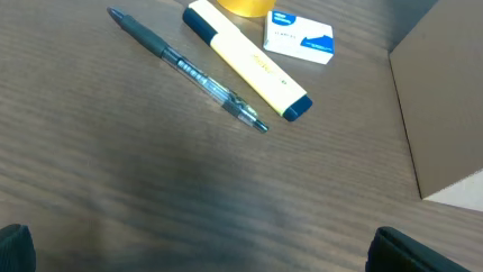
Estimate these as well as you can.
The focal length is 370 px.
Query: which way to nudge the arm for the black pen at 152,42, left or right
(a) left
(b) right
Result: (a) left
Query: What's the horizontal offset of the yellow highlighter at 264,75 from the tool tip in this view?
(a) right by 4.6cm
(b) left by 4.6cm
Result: (a) right by 4.6cm
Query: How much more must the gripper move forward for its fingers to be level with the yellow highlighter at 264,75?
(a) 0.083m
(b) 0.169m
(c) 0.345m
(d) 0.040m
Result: (b) 0.169m
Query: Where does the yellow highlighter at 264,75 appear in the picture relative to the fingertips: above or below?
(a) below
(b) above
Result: (b) above
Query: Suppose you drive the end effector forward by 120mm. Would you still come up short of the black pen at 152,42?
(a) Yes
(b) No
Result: (a) Yes
